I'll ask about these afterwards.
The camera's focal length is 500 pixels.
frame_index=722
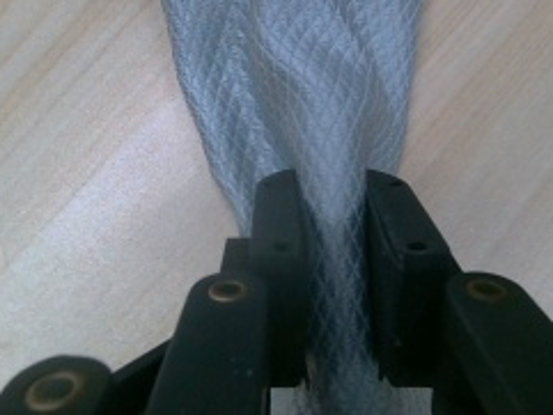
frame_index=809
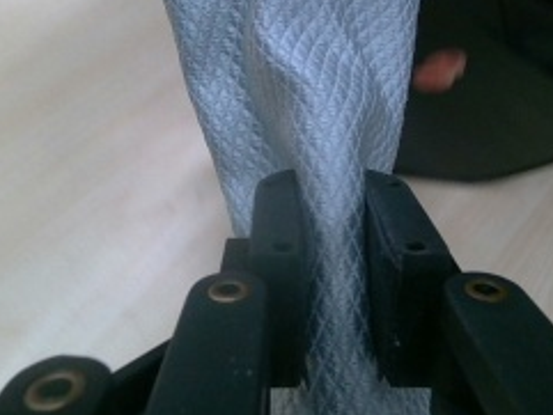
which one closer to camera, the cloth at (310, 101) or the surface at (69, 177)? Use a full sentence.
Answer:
Between the cloth at (310, 101) and the surface at (69, 177), the one that comes first in depth is the cloth at (310, 101).
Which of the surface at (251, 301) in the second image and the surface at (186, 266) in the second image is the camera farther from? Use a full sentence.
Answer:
When the surface at (251, 301) in the second image and the surface at (186, 266) in the second image are compared by camera distance, the farther is the surface at (186, 266) in the second image.
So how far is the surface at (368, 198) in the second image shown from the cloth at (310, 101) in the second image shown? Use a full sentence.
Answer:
The surface at (368, 198) in the second image shown and the cloth at (310, 101) in the second image shown are 2.0 centimeters apart.
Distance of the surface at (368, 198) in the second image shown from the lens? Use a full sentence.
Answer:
The camera is separated from the surface at (368, 198) in the second image shown by 9.1 centimeters.
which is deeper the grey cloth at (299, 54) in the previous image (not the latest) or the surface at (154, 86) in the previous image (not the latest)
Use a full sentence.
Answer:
Of the grey cloth at (299, 54) in the previous image (not the latest) and the surface at (154, 86) in the previous image (not the latest), the one farther from the camera is the surface at (154, 86) in the previous image (not the latest).
